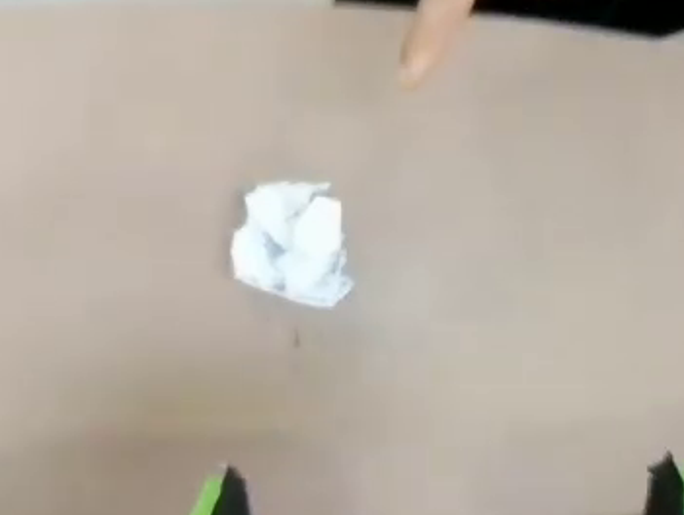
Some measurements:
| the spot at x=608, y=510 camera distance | 45.0 centimeters |
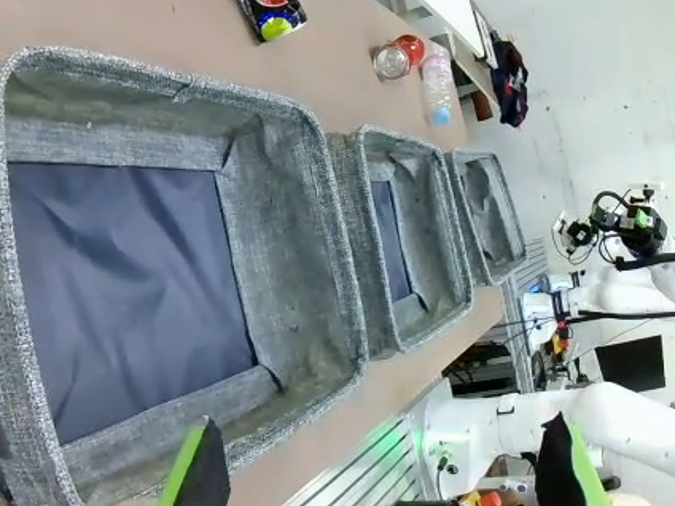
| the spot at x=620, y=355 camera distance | 275.1 centimeters |
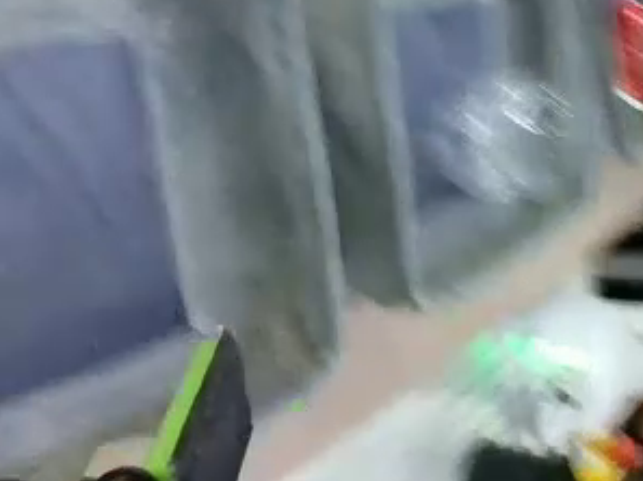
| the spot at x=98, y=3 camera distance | 37.3 centimeters |
